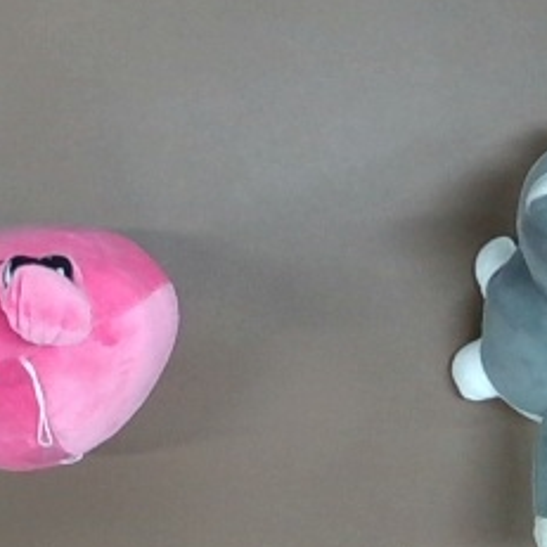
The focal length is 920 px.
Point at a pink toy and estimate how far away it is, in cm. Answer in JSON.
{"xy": [24, 339], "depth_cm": 48.7}
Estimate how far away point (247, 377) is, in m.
0.636
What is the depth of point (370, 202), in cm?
63.2
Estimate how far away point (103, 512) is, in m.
0.640
